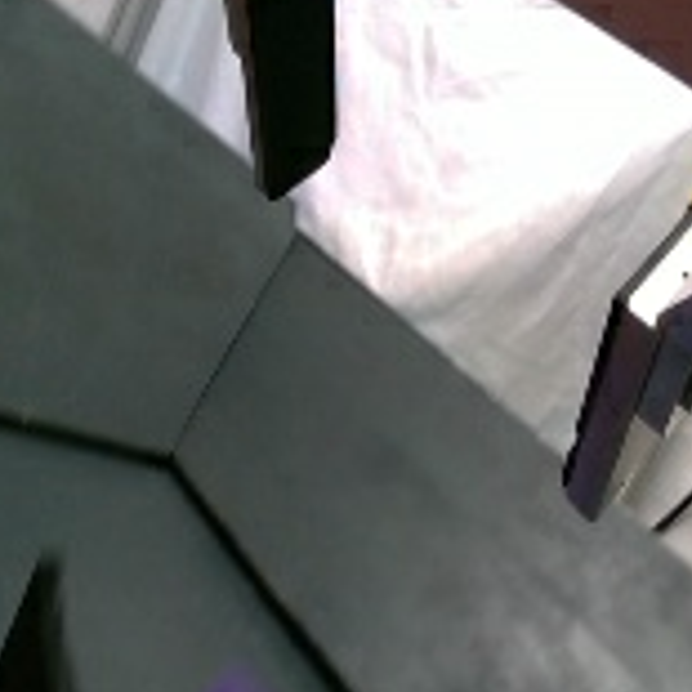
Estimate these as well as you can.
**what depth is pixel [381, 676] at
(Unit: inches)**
14.6

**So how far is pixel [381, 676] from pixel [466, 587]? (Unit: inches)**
2.7

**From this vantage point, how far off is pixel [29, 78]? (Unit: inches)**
17.0

